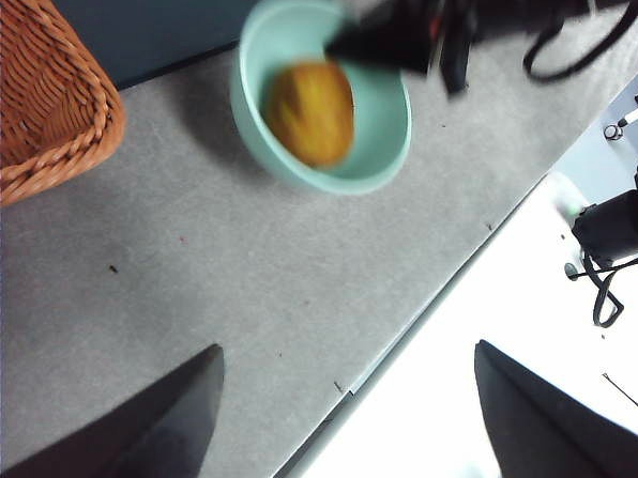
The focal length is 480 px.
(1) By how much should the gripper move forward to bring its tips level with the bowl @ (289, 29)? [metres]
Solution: 0.250m along the approach axis.
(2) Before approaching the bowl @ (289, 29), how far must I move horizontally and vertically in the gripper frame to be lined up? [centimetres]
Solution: You'd move 4.2cm left and 8.8cm up.
